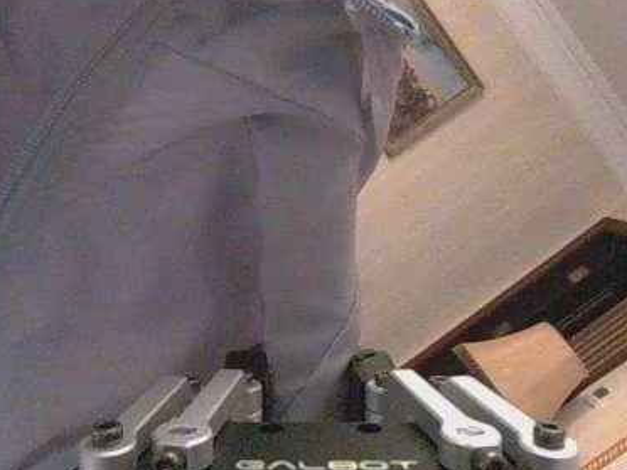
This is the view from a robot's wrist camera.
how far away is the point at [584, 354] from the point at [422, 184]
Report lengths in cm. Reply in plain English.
It's about 128 cm.

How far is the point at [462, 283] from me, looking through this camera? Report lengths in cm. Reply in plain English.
The camera is 372 cm from the point at [462, 283].

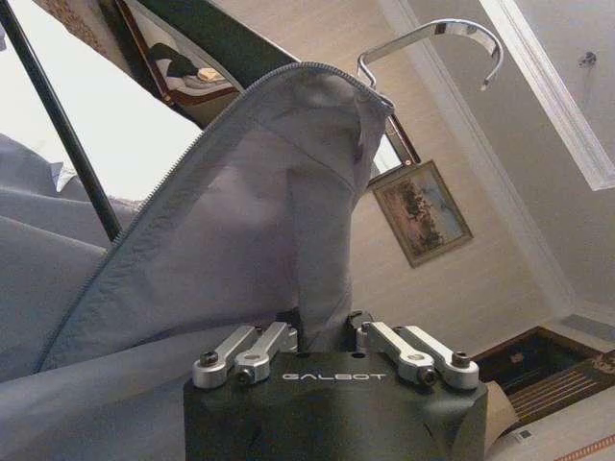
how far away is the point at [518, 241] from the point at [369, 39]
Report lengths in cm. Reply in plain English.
It's about 236 cm.

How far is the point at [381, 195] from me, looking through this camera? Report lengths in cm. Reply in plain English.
The camera is 354 cm from the point at [381, 195].

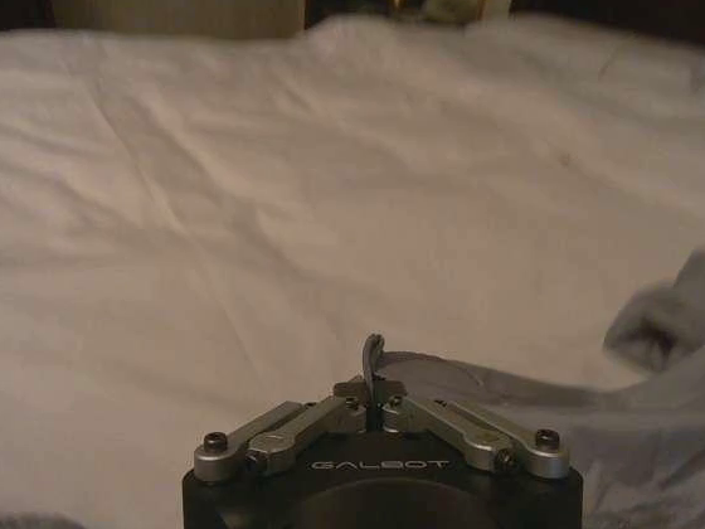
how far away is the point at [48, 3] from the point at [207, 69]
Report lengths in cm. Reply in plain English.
It's about 174 cm.

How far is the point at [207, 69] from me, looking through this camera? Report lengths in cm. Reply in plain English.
The camera is 107 cm from the point at [207, 69].

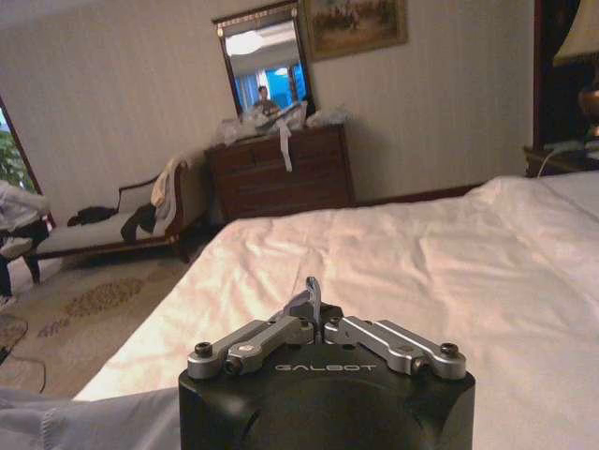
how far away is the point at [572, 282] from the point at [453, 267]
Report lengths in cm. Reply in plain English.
It's about 26 cm.

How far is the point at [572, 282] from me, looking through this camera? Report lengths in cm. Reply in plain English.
The camera is 77 cm from the point at [572, 282].

